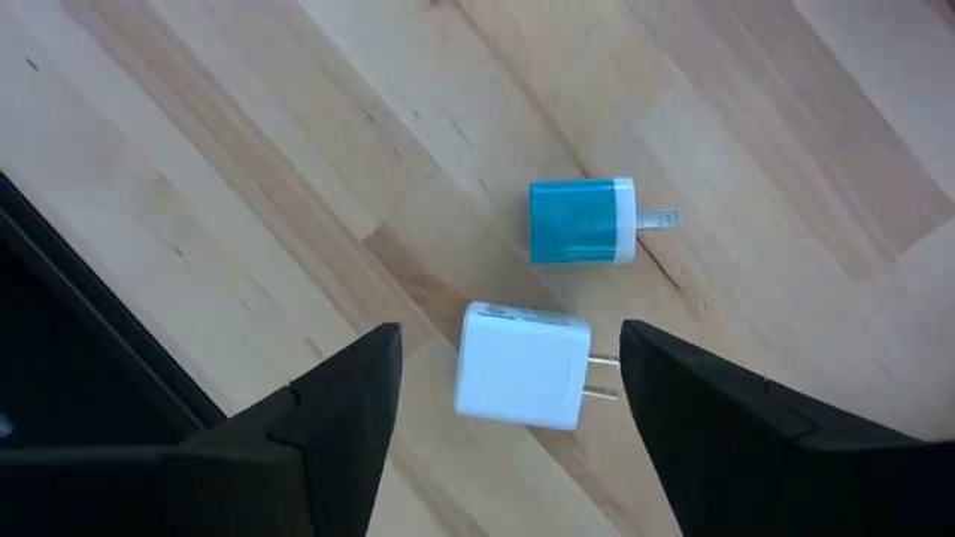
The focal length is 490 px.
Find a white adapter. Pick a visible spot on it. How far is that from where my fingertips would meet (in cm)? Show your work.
Where the fingertips would meet: pixel (521, 347), depth ≈ 10.9 cm
White adapter: pixel (525, 345), depth ≈ 17.1 cm
Forward = object depth − fingertip depth = 17.1 − 10.9 = 6.2 cm
Right of the fingertips ≈ 0.7 cm
Down from the fingertips ≈ 1.0 cm
Distance = √(forward² + right² + down²) = √(6.2² + 0.7² + 1.0²) = 6.3 cm
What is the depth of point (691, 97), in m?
0.179
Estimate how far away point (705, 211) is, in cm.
18.4
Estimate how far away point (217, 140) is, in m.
0.196
